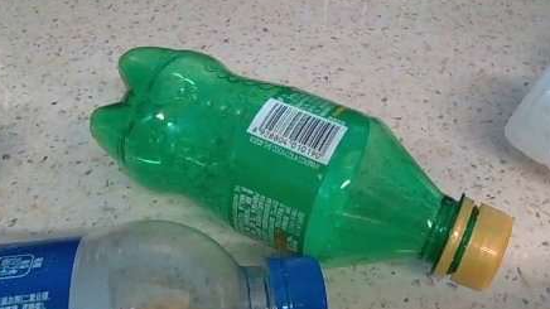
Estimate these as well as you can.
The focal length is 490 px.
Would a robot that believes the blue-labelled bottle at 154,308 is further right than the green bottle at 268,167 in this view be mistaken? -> yes
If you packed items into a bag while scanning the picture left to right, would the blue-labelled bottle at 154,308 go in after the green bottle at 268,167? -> no
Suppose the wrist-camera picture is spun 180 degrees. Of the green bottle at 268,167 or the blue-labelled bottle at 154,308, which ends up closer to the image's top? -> the blue-labelled bottle
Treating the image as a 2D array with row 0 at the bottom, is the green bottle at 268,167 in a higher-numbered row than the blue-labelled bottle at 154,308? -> yes
